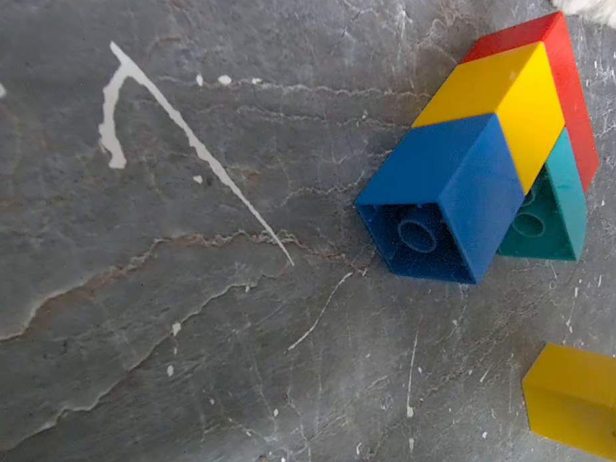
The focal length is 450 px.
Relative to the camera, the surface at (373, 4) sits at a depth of 153 mm.
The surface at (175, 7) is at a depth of 109 mm.
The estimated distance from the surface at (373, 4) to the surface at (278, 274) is 89 mm.
